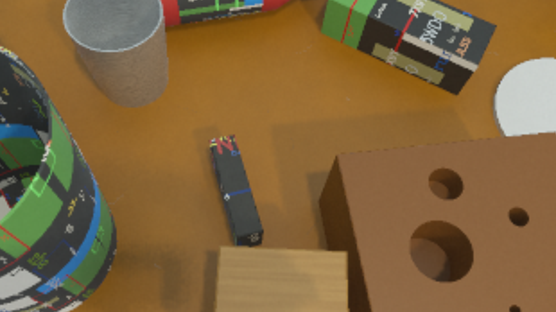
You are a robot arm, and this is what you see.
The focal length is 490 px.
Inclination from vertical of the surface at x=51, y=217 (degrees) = 1
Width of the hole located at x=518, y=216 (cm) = 1.0
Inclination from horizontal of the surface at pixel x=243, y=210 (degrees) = 0
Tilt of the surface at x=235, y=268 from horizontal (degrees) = 0
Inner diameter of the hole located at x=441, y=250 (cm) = 2.9
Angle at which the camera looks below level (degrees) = 62
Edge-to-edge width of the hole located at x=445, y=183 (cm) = 1.7
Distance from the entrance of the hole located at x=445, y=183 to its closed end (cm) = 1.5
